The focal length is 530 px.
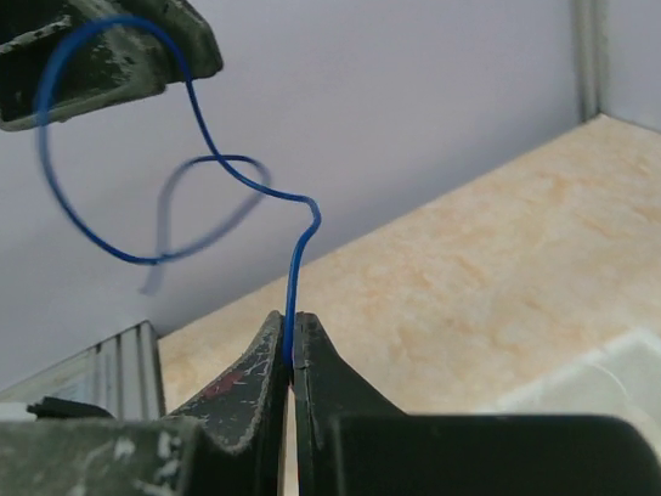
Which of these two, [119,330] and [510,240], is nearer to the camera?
[510,240]

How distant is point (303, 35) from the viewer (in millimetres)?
623

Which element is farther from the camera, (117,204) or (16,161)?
(117,204)

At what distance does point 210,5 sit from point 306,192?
26.0 centimetres

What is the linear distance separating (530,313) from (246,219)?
0.372 metres

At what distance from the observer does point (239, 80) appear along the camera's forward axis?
620mm

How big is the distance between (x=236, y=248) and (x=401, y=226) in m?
0.226

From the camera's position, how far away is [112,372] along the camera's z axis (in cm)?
65.7

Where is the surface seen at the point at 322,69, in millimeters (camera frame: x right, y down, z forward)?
(-11, -220, 649)

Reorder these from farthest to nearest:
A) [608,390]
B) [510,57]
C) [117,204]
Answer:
[510,57] > [117,204] > [608,390]

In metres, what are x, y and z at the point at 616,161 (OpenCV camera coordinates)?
(0.361, -0.110, 0.675)

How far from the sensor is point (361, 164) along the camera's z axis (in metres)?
0.727

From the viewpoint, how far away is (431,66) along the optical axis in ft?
2.289

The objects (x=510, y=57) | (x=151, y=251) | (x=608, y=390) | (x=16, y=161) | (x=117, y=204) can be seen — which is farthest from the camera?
(x=510, y=57)

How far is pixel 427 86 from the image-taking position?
709 mm

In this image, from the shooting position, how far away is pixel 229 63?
60.7cm

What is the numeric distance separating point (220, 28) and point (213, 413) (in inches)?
23.12

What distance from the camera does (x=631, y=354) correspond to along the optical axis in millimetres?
377

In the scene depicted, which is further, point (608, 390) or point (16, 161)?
point (16, 161)

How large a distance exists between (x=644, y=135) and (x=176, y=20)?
0.726 metres

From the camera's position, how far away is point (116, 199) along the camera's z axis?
0.630m

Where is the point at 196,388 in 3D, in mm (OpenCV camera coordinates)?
(-153, 159, 590)

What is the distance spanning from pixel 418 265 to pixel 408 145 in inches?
7.65
